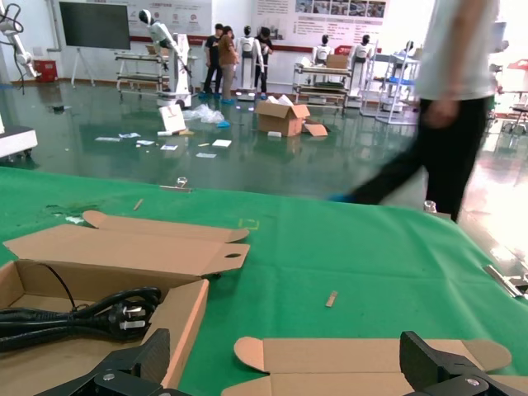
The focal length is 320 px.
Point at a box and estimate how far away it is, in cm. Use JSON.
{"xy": [281, 119], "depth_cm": 409.3}
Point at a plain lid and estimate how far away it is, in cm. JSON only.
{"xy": [103, 222], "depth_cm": 57.8}
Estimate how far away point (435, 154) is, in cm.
135.2
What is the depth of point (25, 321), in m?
0.335
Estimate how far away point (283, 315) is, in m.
0.415
